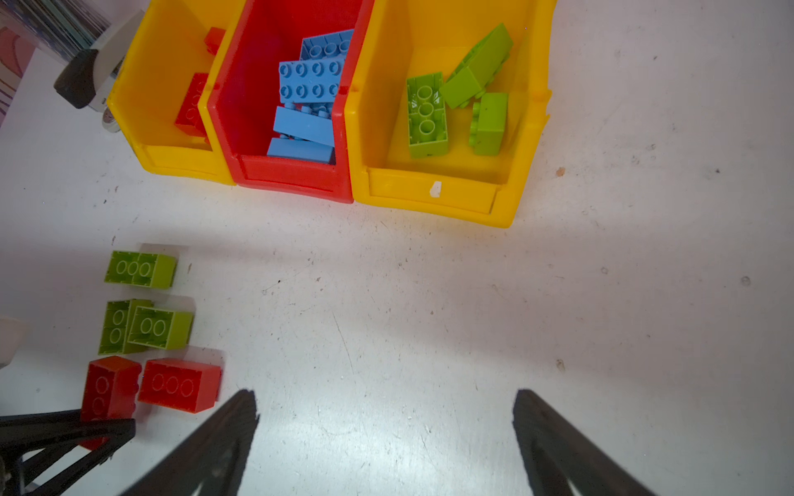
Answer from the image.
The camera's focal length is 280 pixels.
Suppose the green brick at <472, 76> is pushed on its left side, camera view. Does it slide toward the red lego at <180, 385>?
no

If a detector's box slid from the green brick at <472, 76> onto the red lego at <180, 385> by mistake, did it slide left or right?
left

